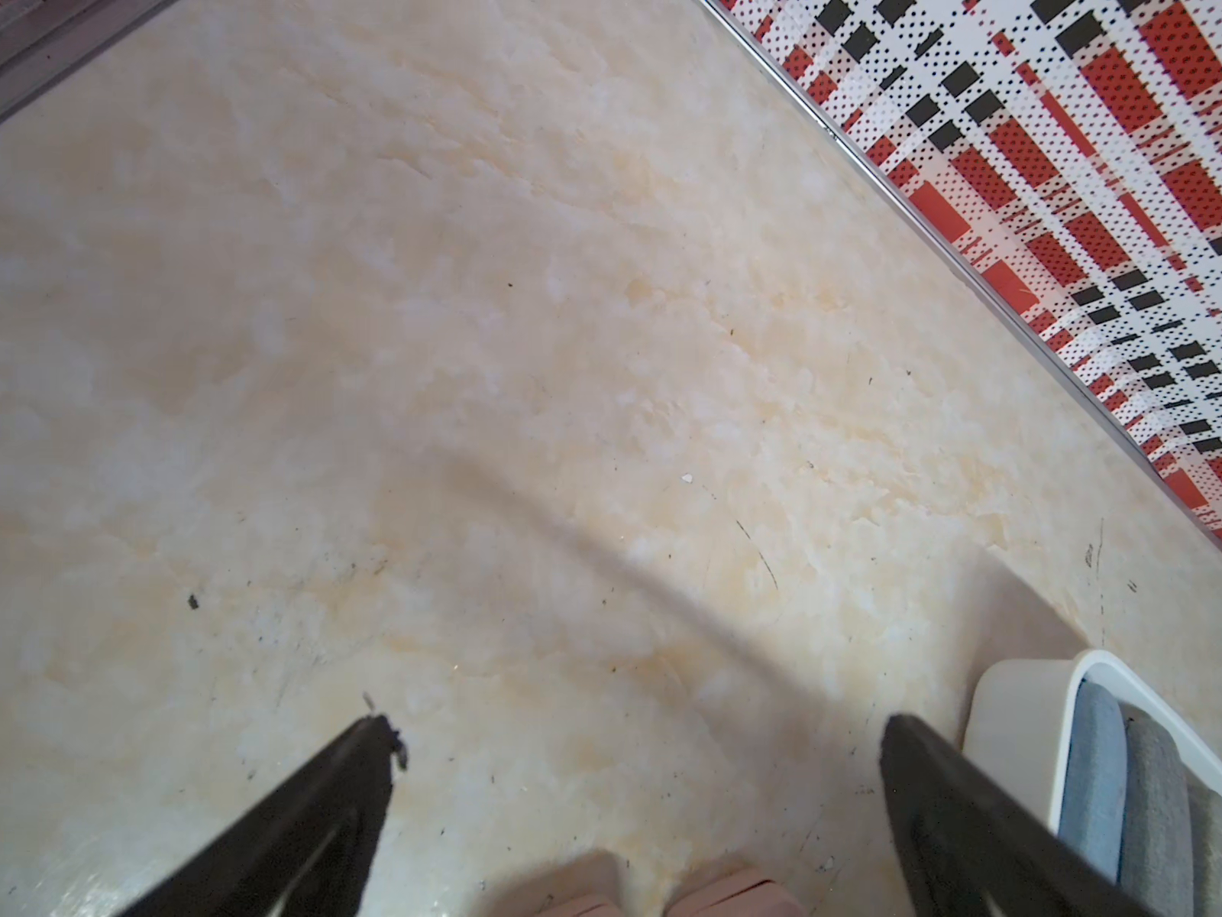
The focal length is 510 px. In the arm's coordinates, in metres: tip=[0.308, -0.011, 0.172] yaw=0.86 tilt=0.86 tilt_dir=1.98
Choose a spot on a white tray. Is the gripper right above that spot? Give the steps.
White tray: at (1017, 692)
Where the gripper would land: (470, 666)
Error right in the image ≈ 0.343 m
Error up in the image ≈ -0.026 m
Image right, in the arm's axes = (cos(yaw), sin(yaw)) = (cos(0.86), sin(0.86)) = (0.652, 0.758)
Image up, in the arm's axes = (-sin(yaw), cos(yaw)) = (-0.758, 0.652)
Move = error right × image right + error up × image up = 0.343 × (0.652, 0.758) + (-0.026) × (-0.758, 0.652) = (0.243, 0.243) m
Target = tip + move = (0.308, -0.011) + (0.243, 0.243) = (0.551, 0.232) m
Length of the move = √(0.243² + 0.243²) = 0.344 m
Lined up (within 0.02 m)? 0.344 ≥ 0.02, so no
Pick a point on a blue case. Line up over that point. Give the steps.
Blue case: at (1093, 779)
Where the gripper would land: (470, 666)
Error right in the image ≈ 0.343 m
Error up in the image ≈ -0.065 m
Image right, in the arm's axes = (cos(yaw), sin(yaw)) = (cos(0.86), sin(0.86)) = (0.652, 0.758)
Image up, in the arm's axes = (-sin(yaw), cos(yaw)) = (-0.758, 0.652)
Move = error right × image right + error up × image up = 0.343 × (0.652, 0.758) + (-0.065) × (-0.758, 0.652) = (0.273, 0.218) m
Target = tip + move = (0.308, -0.011) + (0.273, 0.218) = (0.581, 0.207) m
Length of the move = √(0.273² + 0.218²) = 0.349 m
Already lined up (within 0.02 m)? 0.349 ≥ 0.02, so no
